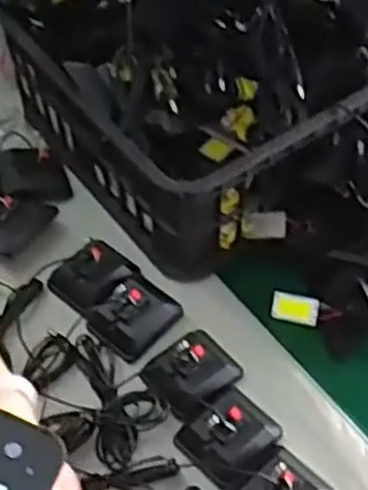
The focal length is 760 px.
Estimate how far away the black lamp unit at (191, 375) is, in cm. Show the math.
Opposite edges: (157, 397), (221, 347)
True span ~ 7.4 cm
Span in the image = sqrt((221 - 157)**2 + (397 - 347)**2) = 81 px
Distance = focal length * true span / span in the image = 760 * 7.4 / 81 = 69.4 cm
